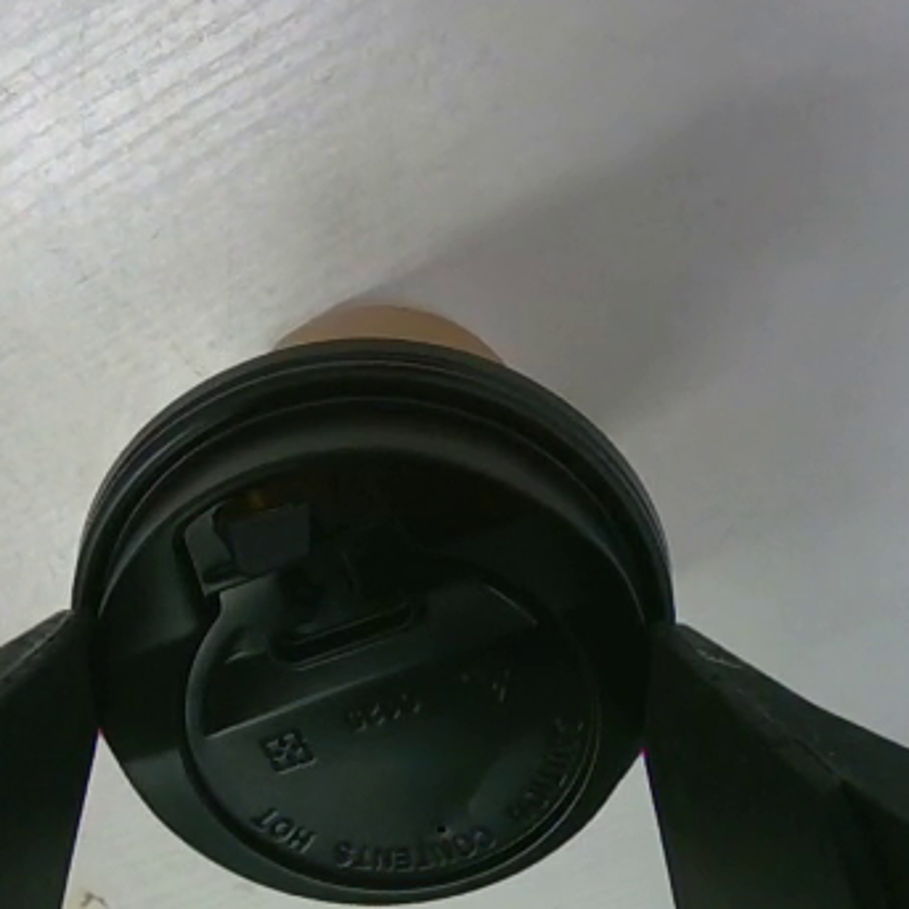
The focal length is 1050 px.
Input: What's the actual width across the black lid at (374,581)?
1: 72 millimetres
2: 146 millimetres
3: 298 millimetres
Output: 1
